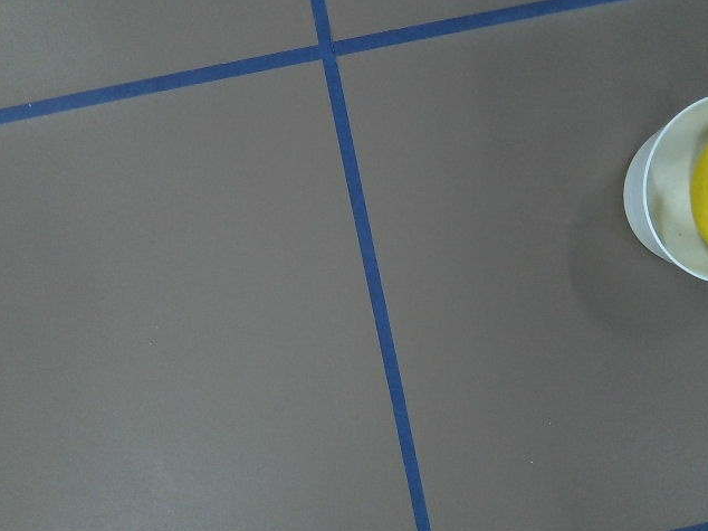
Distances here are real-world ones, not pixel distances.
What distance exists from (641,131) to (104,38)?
38.3 centimetres

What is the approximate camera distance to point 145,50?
1.279ft

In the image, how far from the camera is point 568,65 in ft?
1.23

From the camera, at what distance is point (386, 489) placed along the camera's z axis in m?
0.40

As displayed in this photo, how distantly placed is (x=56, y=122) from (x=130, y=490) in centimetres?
26.5

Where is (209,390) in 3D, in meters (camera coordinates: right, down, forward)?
(-0.103, 0.090, 0.401)

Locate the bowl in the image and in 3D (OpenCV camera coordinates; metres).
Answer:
(663, 187), at (0.218, -0.055, 0.367)

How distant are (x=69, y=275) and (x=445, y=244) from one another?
0.27 m

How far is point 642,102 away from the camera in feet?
1.23

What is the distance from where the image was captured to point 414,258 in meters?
0.39

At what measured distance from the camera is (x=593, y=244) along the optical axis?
0.38 meters

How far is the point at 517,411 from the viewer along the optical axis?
392mm

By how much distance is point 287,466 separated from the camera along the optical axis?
0.40 metres

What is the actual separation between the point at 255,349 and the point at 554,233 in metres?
0.23

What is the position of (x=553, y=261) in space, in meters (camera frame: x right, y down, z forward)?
(0.144, -0.003, 0.384)
